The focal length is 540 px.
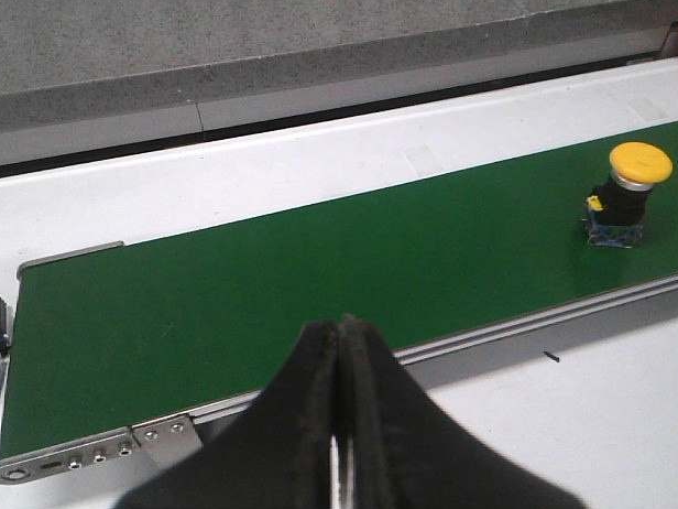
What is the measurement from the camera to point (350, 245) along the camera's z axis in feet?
1.352

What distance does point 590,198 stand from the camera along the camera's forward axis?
1.300 feet

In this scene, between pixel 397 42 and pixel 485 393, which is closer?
pixel 485 393

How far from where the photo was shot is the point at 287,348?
1.169 feet

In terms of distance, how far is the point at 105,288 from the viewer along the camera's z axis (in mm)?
392

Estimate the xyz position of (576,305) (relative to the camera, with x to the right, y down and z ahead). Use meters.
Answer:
(0.163, 0.035, 0.376)

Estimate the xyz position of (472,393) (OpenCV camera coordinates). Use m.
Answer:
(0.099, 0.103, 0.407)

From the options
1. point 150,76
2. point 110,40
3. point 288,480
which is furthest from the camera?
point 110,40

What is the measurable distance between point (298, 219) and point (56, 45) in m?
0.347

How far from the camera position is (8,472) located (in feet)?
1.030

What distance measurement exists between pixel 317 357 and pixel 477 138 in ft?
1.803

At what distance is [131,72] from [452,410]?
16.83 inches

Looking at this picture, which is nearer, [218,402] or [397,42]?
[218,402]

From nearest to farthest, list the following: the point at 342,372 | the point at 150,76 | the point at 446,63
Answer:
the point at 342,372 → the point at 150,76 → the point at 446,63

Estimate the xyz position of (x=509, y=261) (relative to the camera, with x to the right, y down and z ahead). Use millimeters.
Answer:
(124, 5, 397)

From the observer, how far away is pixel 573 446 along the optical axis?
38.0cm

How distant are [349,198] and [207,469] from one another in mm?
387

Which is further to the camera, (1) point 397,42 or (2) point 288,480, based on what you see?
(1) point 397,42

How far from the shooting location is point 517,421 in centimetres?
39.3

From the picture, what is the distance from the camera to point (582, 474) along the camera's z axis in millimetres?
368

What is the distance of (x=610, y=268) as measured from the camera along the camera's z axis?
38.9 centimetres

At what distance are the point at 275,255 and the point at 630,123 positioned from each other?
0.455 m

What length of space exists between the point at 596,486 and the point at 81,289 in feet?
1.235
